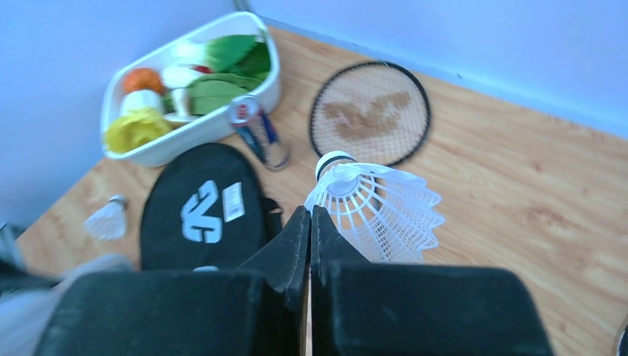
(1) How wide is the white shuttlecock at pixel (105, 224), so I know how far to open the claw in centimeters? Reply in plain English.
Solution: Just about 7.6 cm.
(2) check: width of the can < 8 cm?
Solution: yes
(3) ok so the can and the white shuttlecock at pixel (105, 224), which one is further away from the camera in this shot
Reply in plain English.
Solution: That's the white shuttlecock.
